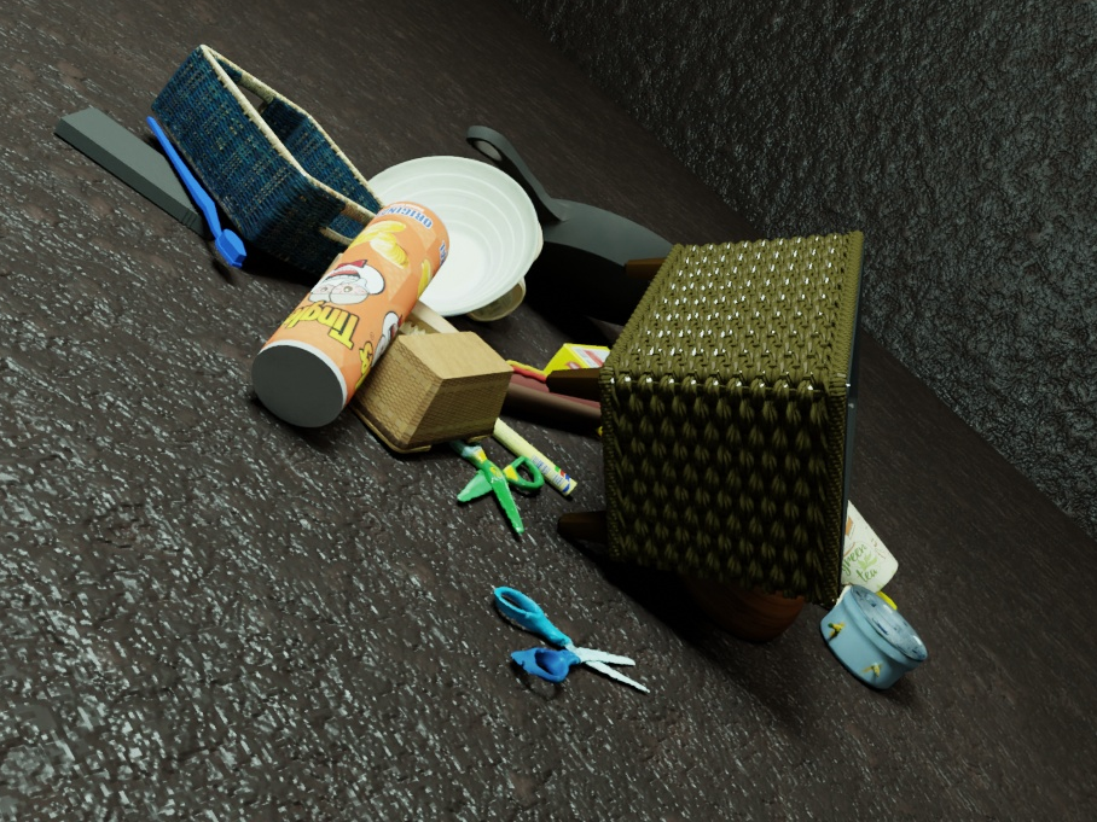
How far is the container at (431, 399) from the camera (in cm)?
79.7
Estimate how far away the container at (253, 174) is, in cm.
90.4
